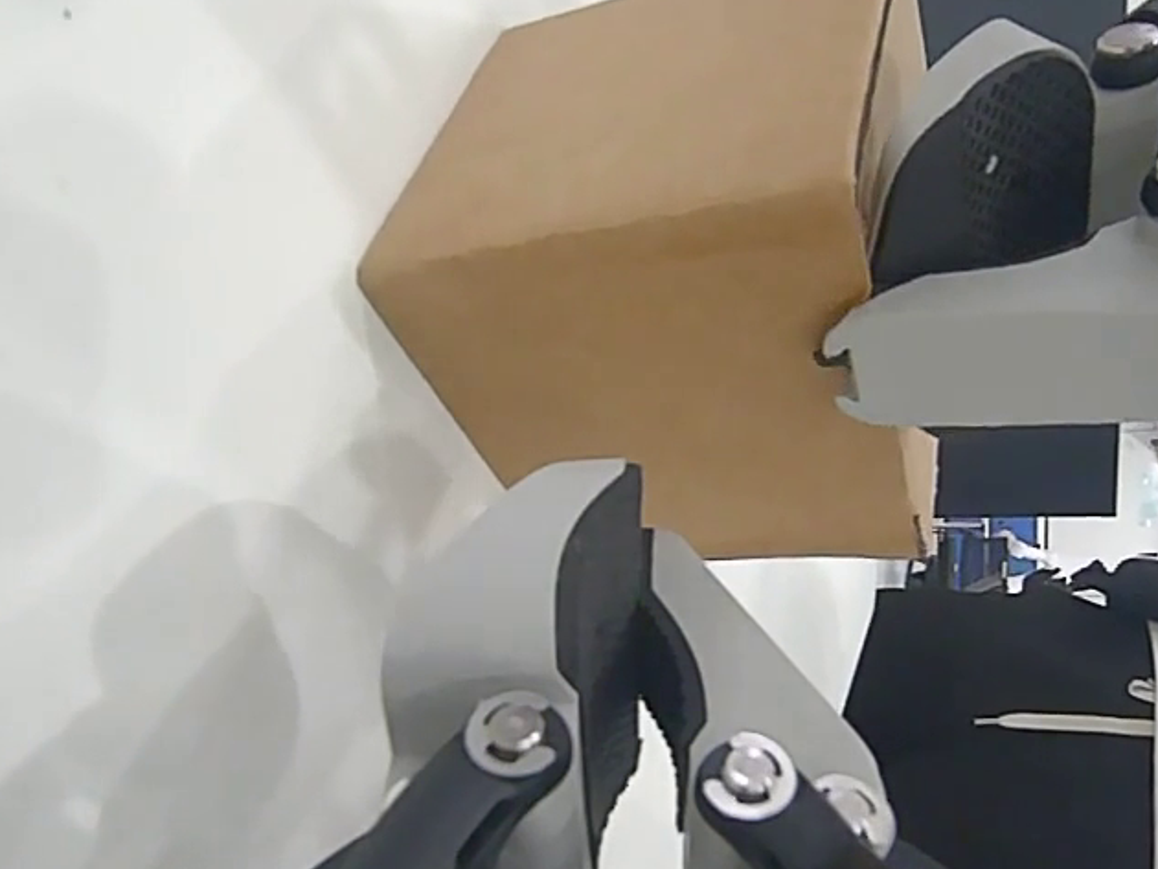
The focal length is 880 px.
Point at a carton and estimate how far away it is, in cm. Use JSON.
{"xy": [660, 265], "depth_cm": 13.4}
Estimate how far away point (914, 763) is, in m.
0.76
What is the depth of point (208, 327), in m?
0.12
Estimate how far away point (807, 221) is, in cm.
12.7
